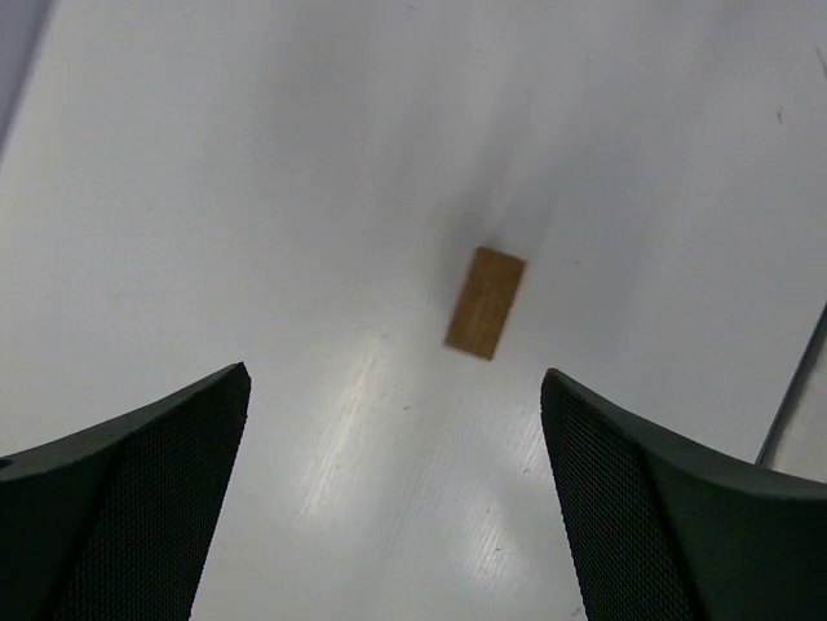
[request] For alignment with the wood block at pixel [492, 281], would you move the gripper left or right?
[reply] Right, as far as I can tell.
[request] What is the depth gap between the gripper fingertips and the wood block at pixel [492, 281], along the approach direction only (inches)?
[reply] It's 4.6 in.
